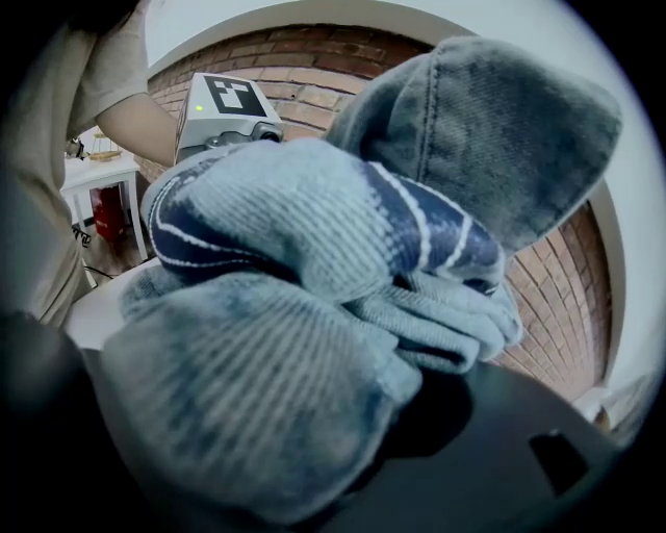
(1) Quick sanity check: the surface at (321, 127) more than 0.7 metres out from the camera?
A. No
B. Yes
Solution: A. No
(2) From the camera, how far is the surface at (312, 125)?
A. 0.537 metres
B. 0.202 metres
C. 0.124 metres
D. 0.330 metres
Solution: D. 0.330 metres
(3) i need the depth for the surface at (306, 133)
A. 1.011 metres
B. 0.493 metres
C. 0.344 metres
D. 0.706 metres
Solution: C. 0.344 metres
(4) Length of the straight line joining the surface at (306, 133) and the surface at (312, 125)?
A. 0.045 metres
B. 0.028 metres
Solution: B. 0.028 metres
